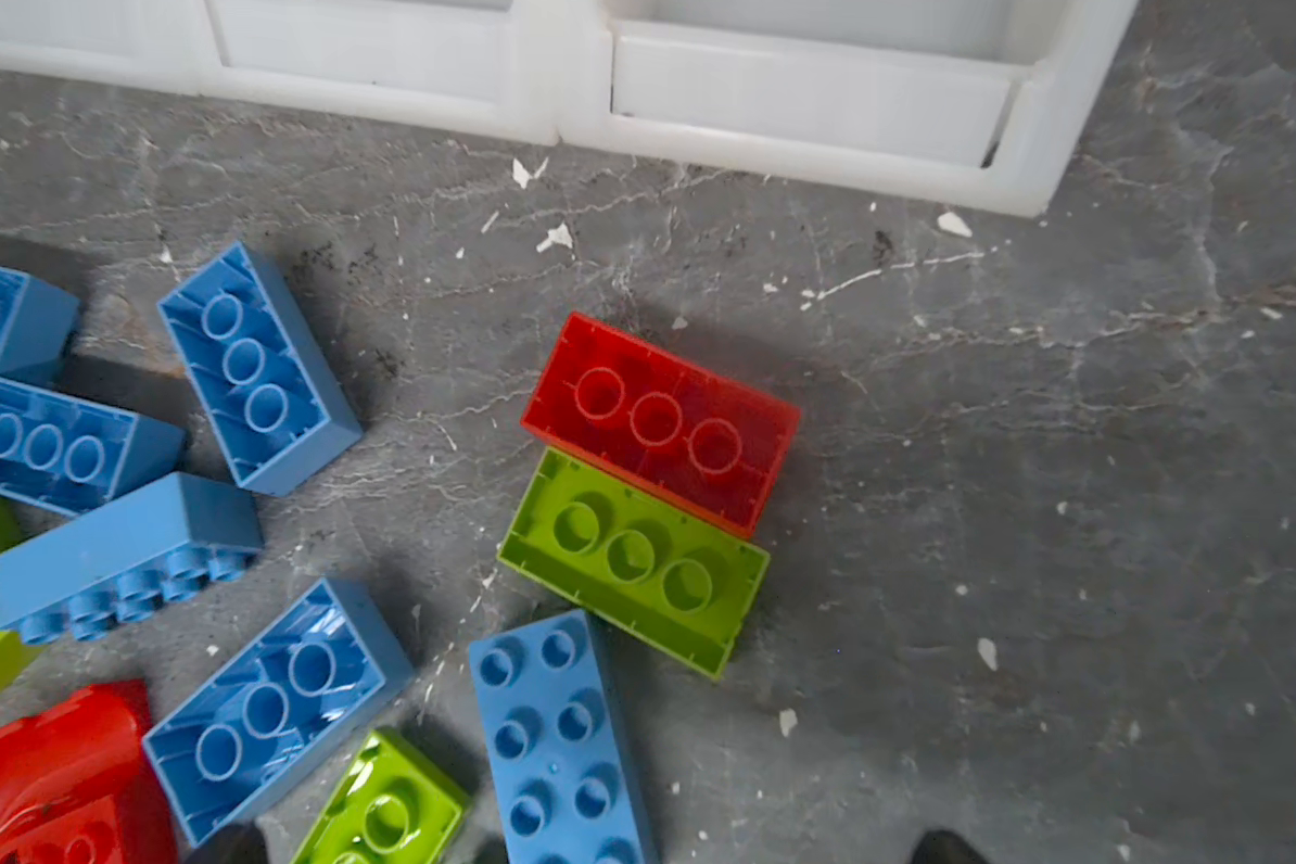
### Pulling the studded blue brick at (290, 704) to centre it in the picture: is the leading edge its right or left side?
Right

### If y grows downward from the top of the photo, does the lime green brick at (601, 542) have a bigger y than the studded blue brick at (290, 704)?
No

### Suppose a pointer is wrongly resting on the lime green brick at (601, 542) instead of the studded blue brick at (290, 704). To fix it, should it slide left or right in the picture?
Left

